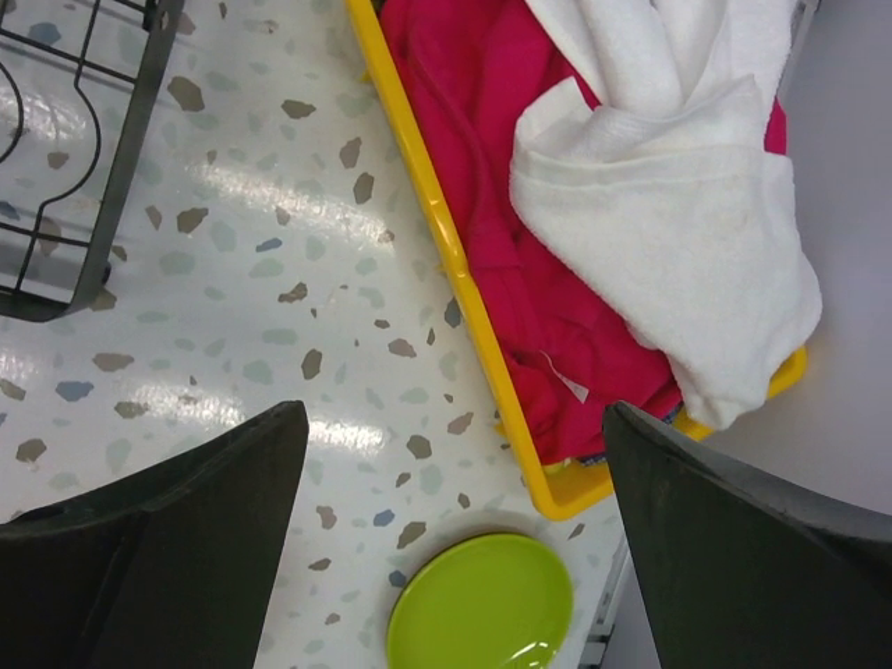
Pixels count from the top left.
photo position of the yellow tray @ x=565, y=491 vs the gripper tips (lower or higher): lower
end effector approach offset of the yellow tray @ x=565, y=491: 8.4 cm
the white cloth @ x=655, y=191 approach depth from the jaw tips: 17.8 cm
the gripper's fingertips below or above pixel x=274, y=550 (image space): above
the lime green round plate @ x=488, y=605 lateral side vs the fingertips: right
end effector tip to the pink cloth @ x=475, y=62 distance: 23.3 cm
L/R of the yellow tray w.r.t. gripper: right
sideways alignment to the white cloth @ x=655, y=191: right: 11.2 cm
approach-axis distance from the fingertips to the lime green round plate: 3.2 cm
